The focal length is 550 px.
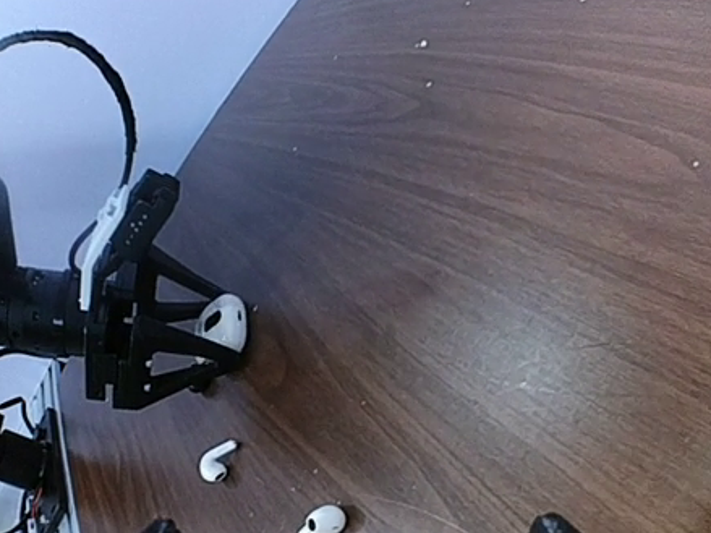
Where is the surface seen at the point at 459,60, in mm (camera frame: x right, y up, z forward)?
(72, 142, 357)

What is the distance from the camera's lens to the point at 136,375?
1.058 feet

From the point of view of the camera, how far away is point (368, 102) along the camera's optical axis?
416 millimetres

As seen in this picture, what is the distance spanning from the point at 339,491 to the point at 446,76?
0.271 meters

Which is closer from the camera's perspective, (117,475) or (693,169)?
(693,169)

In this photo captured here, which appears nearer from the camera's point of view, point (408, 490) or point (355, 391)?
point (408, 490)

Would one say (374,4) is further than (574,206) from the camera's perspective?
Yes

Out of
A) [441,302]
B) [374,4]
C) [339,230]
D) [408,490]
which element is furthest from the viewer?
[374,4]

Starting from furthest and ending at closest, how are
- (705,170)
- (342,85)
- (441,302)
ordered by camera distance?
1. (342,85)
2. (441,302)
3. (705,170)

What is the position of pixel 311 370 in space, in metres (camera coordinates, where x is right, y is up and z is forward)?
(-0.025, -0.060, 0.315)

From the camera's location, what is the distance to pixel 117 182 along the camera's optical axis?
0.693 meters

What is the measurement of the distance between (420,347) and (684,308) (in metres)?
0.128

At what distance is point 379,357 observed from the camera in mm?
282

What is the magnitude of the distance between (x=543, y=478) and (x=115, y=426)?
41.5cm

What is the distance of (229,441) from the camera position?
32.9 centimetres

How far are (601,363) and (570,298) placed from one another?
0.034m

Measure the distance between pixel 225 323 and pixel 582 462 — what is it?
256mm

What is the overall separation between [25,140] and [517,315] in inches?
25.61

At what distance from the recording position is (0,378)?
26.79 inches

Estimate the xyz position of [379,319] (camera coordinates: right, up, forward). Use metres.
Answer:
(0.013, -0.029, 0.296)

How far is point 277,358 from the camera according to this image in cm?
34.3

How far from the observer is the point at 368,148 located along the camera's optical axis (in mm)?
385

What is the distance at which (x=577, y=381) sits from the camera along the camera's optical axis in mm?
201
